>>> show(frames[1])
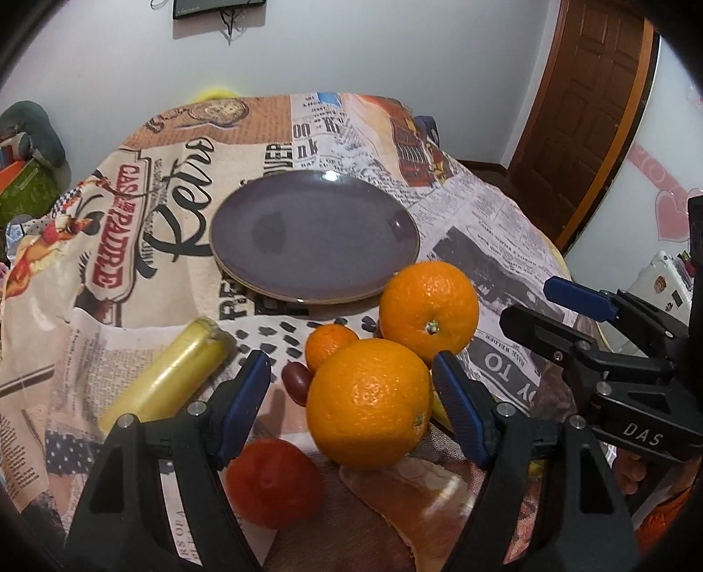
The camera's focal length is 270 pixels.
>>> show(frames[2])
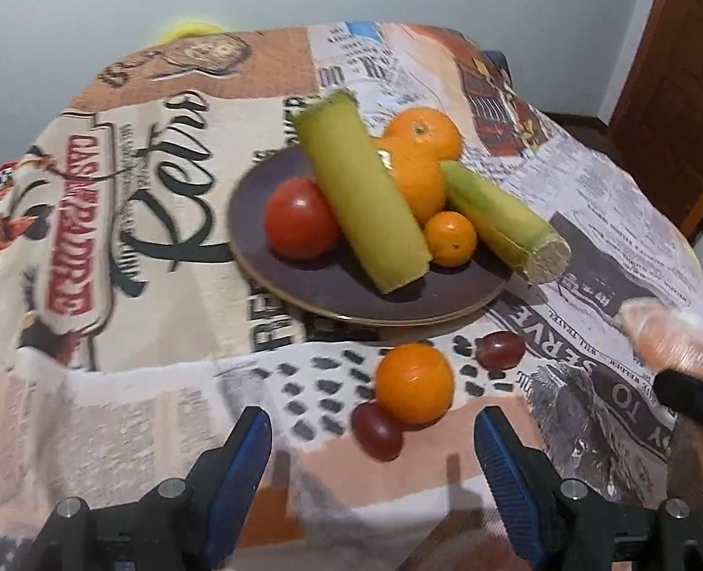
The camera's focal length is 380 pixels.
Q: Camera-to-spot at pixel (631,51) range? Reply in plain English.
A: Around 133.3 centimetres.
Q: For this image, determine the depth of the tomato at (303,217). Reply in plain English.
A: The tomato at (303,217) sits about 20.2 centimetres away.
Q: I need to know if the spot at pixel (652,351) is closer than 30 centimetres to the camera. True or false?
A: True
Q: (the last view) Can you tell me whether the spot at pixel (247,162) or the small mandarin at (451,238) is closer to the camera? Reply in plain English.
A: It's the small mandarin at (451,238).
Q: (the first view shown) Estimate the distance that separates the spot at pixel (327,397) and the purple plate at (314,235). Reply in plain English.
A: Estimated: 17.1 centimetres.
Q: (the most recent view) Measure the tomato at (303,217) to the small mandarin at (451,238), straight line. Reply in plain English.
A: It's about 8.6 centimetres.
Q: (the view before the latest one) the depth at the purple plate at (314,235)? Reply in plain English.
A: It's about 24.7 centimetres away.
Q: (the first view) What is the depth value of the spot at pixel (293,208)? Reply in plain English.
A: Looks like 26.5 centimetres.
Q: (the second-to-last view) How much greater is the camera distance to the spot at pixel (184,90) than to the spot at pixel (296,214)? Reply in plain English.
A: 53.2 centimetres farther.
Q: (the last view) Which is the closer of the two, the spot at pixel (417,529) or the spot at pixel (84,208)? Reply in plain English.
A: The spot at pixel (417,529) sits closer.
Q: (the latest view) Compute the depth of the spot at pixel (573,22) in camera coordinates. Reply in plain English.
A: Its depth is about 124.5 centimetres.
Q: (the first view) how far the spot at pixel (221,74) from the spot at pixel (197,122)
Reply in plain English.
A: approx 83.7 centimetres
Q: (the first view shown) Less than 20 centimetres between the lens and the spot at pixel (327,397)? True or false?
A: True
